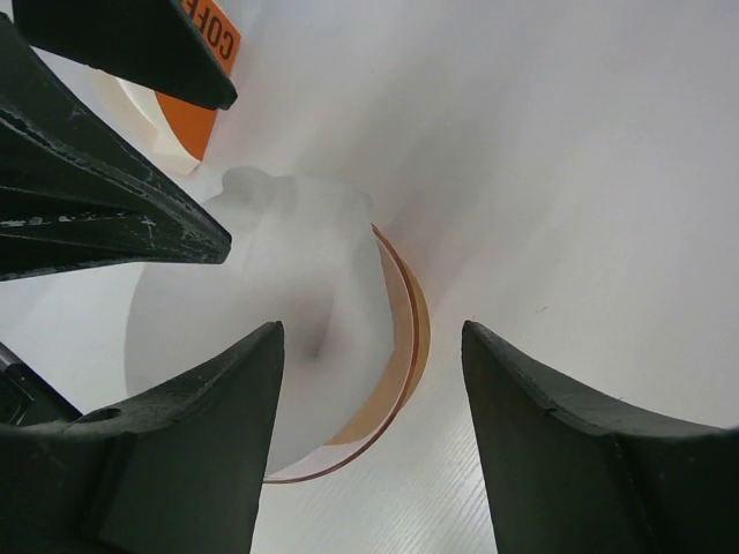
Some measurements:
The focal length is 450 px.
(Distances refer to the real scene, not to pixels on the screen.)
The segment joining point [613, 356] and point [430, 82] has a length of 0.28 meters.
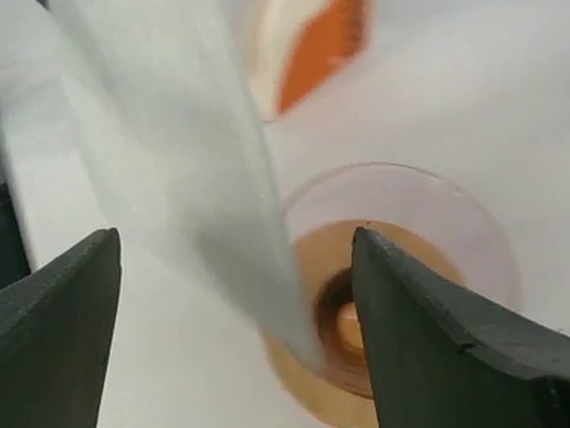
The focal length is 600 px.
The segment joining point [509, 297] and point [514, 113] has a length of 0.34 meters.
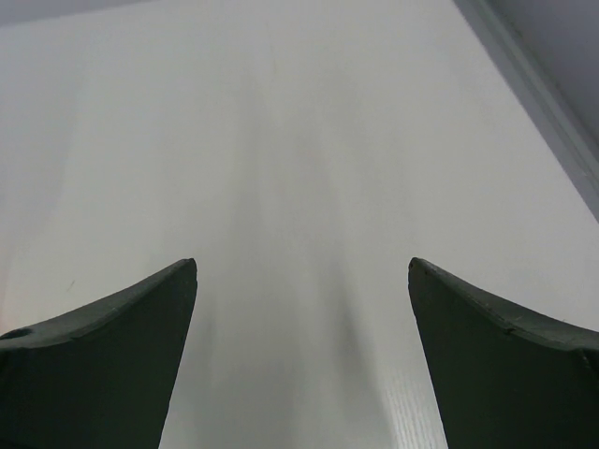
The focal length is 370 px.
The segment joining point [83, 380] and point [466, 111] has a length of 0.36 meters.
